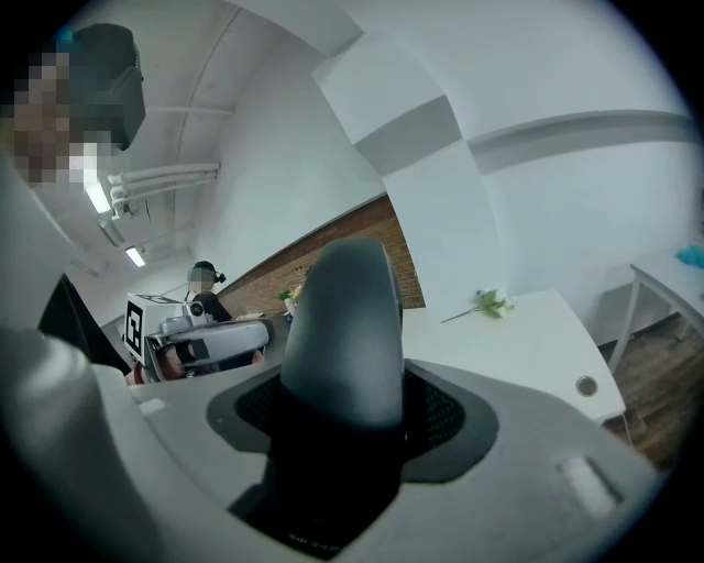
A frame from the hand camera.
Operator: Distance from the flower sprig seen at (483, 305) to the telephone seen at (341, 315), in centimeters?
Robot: 71.0
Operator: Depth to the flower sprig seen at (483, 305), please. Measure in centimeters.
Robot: 55.2
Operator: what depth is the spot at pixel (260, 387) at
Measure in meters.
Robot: 0.066
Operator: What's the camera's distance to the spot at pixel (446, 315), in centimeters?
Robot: 68.4
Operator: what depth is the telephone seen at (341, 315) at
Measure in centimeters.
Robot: 8.6
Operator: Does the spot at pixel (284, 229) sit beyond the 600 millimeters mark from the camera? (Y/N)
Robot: Y
